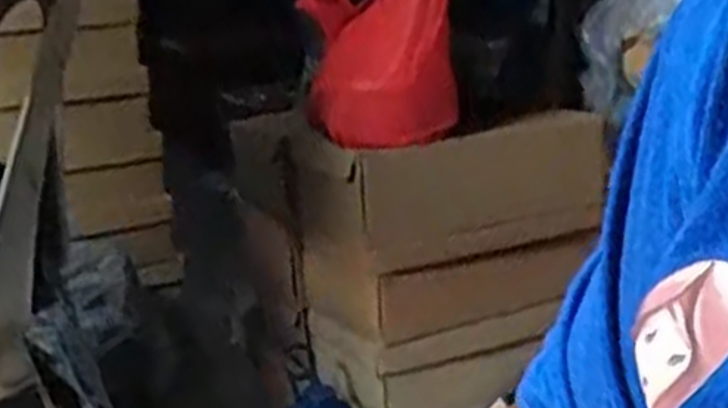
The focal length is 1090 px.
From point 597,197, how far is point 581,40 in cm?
18.8

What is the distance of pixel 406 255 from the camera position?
1105mm

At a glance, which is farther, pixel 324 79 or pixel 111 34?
pixel 111 34

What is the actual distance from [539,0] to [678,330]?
3.472 ft

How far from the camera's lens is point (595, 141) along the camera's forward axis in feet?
4.072

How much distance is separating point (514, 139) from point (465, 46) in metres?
0.116

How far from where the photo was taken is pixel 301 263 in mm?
1256

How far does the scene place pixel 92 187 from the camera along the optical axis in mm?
1866

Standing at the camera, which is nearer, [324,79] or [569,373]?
[569,373]

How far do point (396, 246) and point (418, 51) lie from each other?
195mm

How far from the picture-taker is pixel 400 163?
43.58 inches

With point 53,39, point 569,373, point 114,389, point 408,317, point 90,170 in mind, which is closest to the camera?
point 569,373

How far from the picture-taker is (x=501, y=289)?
1.183m

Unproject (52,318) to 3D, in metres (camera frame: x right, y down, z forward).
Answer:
(-0.291, 0.107, 1.040)

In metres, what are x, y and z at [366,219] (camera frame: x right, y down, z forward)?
(0.003, 0.015, 1.088)

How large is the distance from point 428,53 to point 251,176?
0.317m

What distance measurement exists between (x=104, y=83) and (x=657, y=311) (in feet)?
5.618

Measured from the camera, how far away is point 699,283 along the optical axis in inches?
8.99

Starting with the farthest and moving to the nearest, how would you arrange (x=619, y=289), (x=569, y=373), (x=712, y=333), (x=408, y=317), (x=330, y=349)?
(x=330, y=349), (x=408, y=317), (x=569, y=373), (x=619, y=289), (x=712, y=333)

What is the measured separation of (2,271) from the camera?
35.72 inches

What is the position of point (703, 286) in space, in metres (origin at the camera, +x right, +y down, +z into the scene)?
(0.071, 0.017, 0.226)

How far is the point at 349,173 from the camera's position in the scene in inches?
42.97

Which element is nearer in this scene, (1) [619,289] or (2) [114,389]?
(1) [619,289]
